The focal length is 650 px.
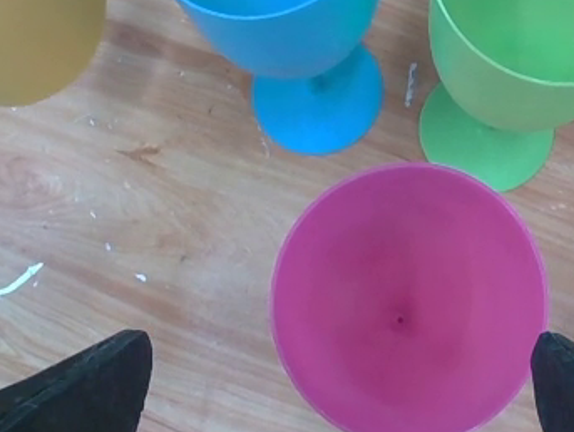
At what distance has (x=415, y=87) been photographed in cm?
37.2

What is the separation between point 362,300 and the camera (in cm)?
26.5

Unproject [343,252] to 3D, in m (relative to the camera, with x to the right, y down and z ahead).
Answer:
(0.020, 0.013, 0.230)

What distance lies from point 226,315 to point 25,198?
137 mm

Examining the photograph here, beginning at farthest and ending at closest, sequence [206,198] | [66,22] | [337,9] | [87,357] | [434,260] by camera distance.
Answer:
1. [206,198]
2. [66,22]
3. [434,260]
4. [337,9]
5. [87,357]

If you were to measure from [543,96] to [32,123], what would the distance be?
30.6 centimetres

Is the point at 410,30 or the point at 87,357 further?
the point at 410,30

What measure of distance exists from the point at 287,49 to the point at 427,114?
0.151m

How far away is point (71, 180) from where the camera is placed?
39.4 cm

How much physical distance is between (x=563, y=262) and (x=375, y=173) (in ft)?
0.637

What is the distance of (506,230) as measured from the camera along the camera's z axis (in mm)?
195

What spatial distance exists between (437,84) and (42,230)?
24.0 centimetres

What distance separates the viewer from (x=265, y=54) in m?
0.241

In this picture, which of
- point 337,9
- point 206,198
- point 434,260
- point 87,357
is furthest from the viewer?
point 206,198

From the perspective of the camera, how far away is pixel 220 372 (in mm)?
358

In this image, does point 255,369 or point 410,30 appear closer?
point 255,369

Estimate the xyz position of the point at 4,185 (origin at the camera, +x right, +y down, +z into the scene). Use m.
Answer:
(-0.162, -0.017, 0.400)

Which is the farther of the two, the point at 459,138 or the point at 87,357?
the point at 459,138

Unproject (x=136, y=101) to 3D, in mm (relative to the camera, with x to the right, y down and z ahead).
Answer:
(-86, -66, 397)

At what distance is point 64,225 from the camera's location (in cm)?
38.9

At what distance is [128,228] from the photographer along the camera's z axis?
1.255 feet

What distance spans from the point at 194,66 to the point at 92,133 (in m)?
0.071

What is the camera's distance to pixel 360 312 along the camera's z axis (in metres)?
0.266
